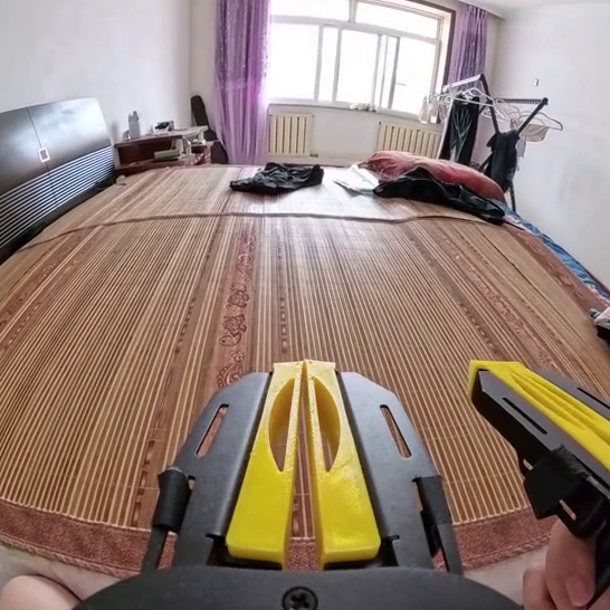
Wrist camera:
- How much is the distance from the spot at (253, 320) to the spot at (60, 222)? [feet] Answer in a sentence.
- It's about 6.7 ft.
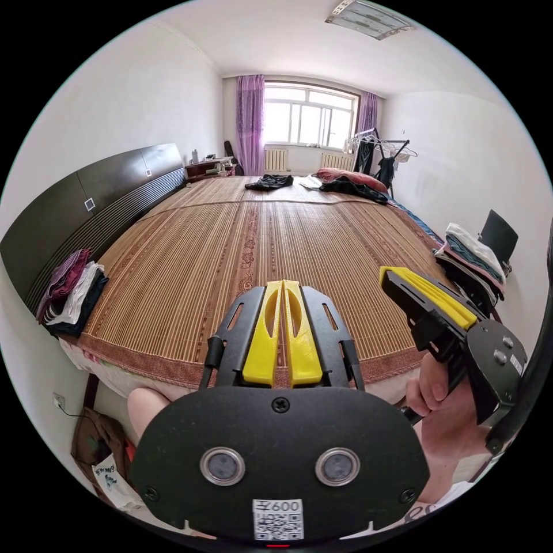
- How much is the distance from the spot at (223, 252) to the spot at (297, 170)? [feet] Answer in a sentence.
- It's about 22.4 ft.
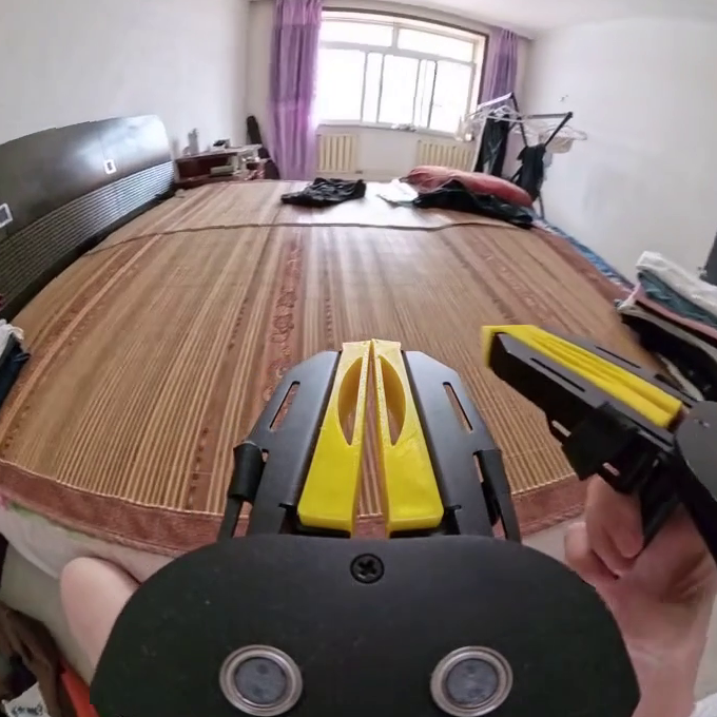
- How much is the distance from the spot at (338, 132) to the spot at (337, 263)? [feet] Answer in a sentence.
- It's about 21.3 ft.
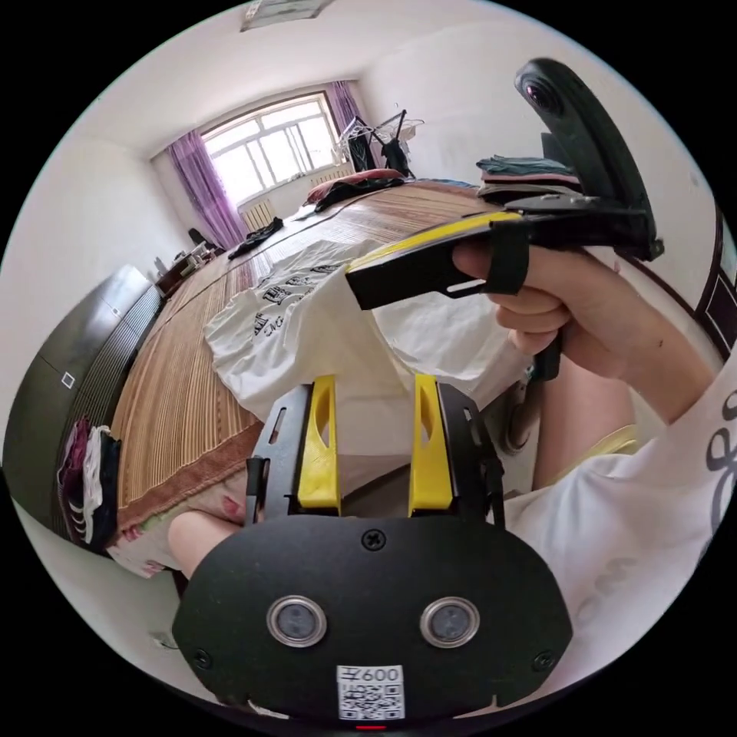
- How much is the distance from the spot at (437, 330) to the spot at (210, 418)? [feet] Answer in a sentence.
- It's about 2.3 ft.
